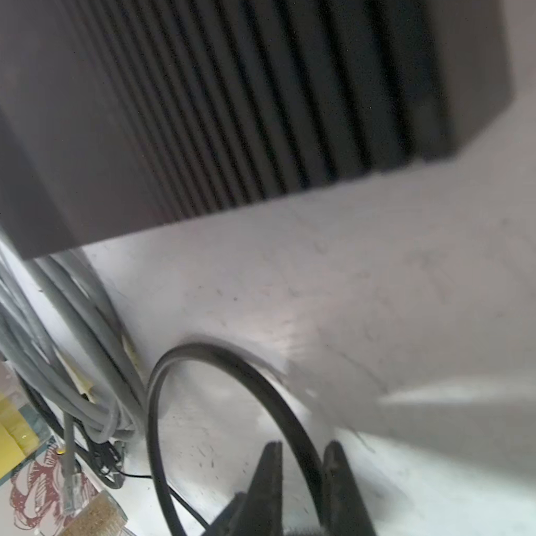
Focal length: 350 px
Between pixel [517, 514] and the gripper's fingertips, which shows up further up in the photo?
the gripper's fingertips
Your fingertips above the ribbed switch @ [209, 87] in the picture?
no
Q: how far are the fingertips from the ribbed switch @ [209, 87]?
approximately 88 mm
